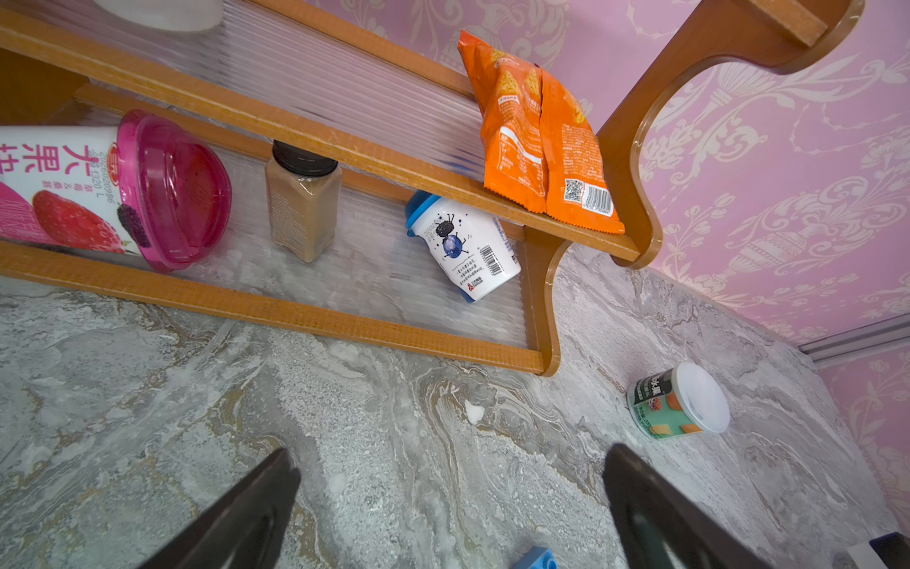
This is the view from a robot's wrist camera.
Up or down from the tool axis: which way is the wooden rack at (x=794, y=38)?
Move the gripper up.
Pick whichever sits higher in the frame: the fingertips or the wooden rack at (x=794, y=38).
The wooden rack at (x=794, y=38) is higher in the frame.
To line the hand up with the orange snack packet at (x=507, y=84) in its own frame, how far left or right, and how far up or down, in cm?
Move the gripper 3.8cm right and 10.1cm up.
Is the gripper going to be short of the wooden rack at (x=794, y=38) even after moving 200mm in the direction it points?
nope
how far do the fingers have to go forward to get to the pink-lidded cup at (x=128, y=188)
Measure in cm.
13.0cm forward.
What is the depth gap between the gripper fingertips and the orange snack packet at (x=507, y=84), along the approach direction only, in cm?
Around 18.5cm to go.
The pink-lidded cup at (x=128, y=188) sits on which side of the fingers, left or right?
Left, as far as I can tell.
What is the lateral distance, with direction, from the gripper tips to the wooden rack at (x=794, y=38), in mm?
That's 183mm right.
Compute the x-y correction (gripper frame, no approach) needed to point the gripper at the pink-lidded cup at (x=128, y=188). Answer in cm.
Go 19.2cm left and 4.8cm up.
